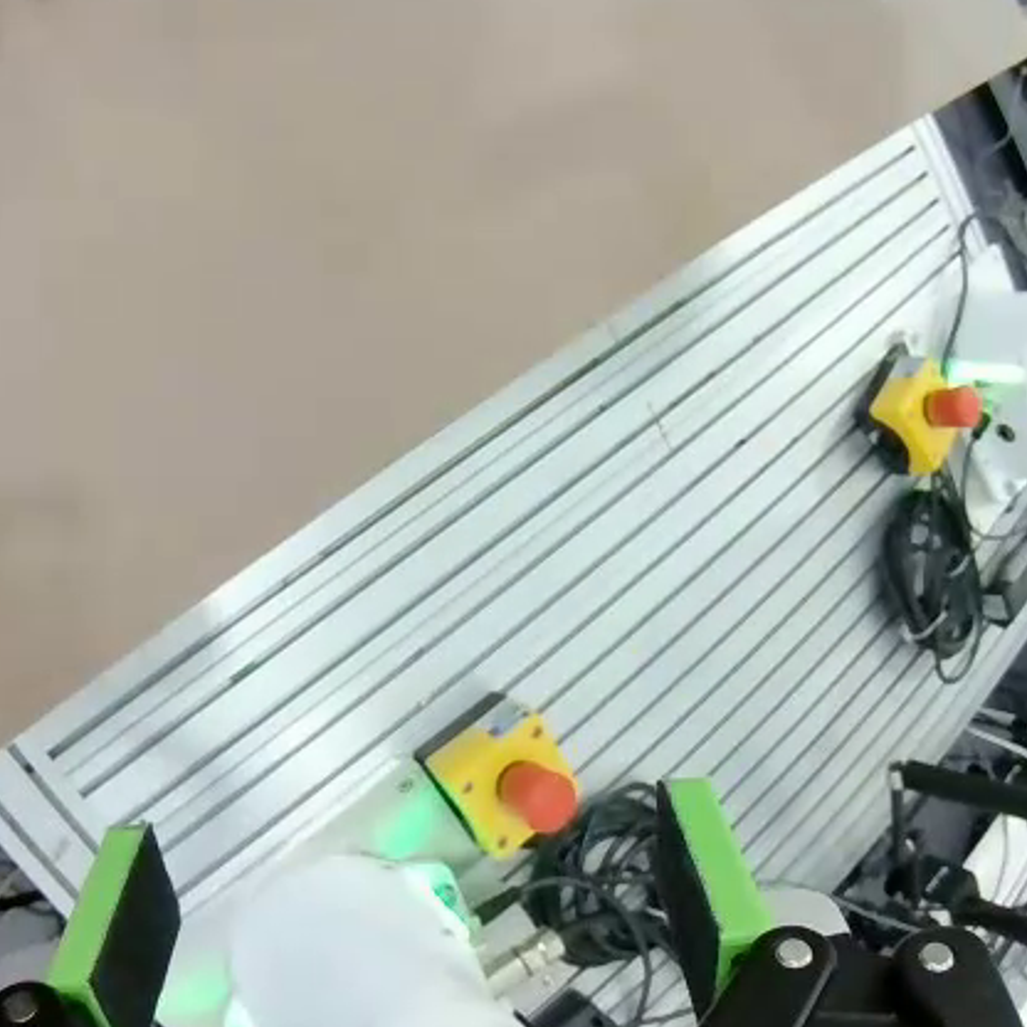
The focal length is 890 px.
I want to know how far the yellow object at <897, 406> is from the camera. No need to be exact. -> approx. 67 cm
